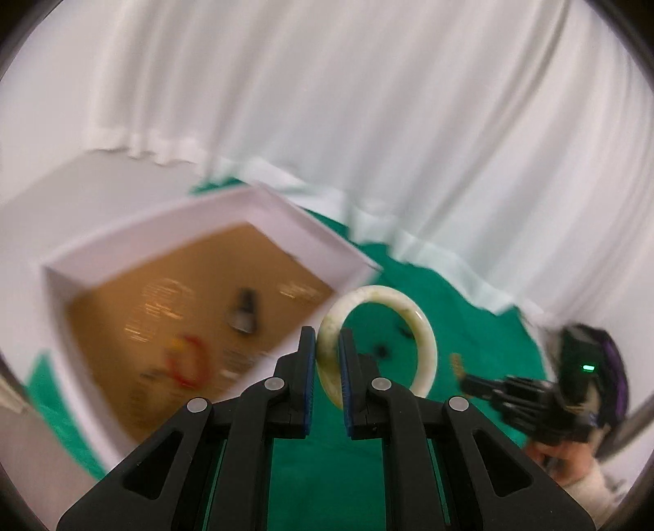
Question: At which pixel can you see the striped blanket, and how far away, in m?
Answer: This photo doesn't show any striped blanket.

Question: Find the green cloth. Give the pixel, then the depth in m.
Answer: column 449, row 311, 0.625m

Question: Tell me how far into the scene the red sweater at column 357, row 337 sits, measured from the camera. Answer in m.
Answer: No red sweater in view, so I can't say.

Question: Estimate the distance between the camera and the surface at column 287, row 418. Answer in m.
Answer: Somewhere near 0.065m.

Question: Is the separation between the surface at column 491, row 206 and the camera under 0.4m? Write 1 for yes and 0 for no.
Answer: 0

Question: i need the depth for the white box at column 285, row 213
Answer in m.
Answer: Estimated at 0.504m.

